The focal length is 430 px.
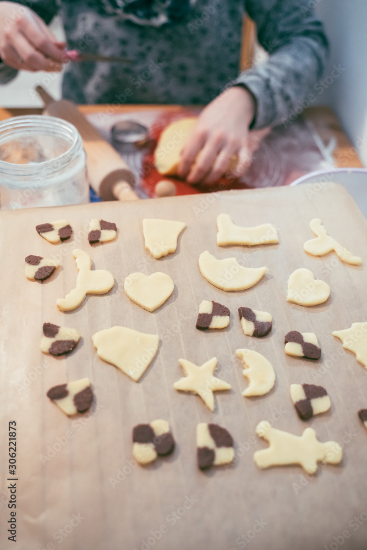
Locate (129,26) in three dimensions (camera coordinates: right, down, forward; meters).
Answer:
(-0.14, -0.63, 1.09)

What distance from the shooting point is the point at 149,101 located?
4.10ft

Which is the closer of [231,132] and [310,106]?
[231,132]

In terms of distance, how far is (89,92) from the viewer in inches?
48.4

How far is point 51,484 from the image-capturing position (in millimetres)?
439

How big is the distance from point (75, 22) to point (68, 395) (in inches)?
41.1

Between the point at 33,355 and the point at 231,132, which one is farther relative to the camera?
the point at 231,132

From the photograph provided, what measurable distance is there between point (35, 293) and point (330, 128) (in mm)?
871

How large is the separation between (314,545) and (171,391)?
21 centimetres

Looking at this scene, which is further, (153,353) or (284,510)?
(153,353)

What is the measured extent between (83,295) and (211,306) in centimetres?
17

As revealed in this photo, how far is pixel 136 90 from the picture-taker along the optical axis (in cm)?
122

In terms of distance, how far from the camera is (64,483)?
44 centimetres

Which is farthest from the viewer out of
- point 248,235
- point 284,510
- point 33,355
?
point 248,235

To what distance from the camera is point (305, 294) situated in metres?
0.60

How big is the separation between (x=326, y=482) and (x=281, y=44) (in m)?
1.09

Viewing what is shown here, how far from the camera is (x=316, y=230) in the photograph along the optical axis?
0.69 meters

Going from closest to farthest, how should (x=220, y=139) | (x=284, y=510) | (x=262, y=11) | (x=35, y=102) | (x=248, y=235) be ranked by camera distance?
(x=284, y=510), (x=248, y=235), (x=220, y=139), (x=262, y=11), (x=35, y=102)

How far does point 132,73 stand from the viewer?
1.18m

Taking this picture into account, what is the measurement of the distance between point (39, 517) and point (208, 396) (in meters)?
0.21

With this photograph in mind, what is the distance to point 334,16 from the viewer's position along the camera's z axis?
43.5 inches

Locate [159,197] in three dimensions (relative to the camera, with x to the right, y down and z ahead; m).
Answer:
(-0.05, -0.15, 0.82)

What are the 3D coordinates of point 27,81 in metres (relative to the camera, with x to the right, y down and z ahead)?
(-0.89, -1.11, 2.44)
